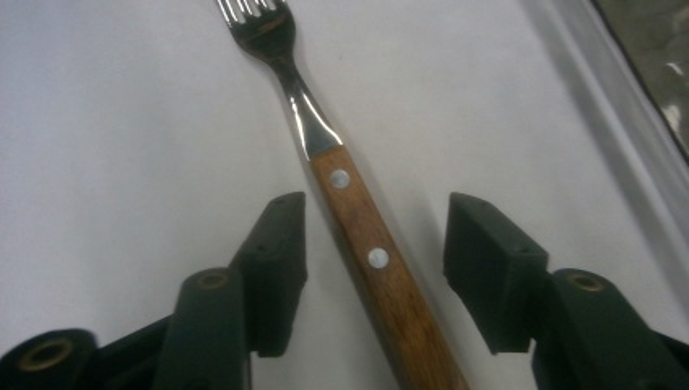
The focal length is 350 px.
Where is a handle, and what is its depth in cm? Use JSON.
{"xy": [421, 361], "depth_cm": 7.8}
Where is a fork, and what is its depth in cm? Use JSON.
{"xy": [259, 20], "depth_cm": 13.2}
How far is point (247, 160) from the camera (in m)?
0.125
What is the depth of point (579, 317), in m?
0.055
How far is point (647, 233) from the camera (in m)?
0.116
